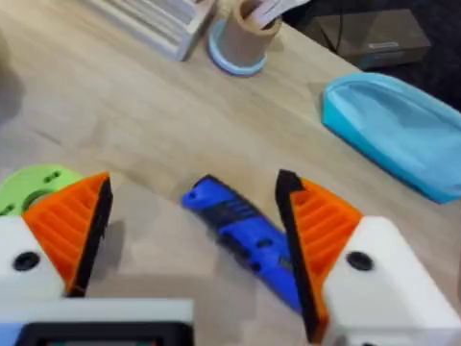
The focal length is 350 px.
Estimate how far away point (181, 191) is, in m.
0.374
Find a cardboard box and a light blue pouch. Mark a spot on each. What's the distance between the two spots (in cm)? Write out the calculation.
Cardboard box: pixel (384, 39), depth ≈ 174.2 cm
Light blue pouch: pixel (414, 135), depth ≈ 41.6 cm
Offset in the image plane ≈ 93.1 cm
Depth offset = 174.2 − 41.6 = 132.6 cm
Distance = √(offset in the image plane² + depth offset²) = √(93.1² + 132.6²) = 162.0 cm
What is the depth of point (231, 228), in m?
0.340
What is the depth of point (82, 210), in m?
0.154
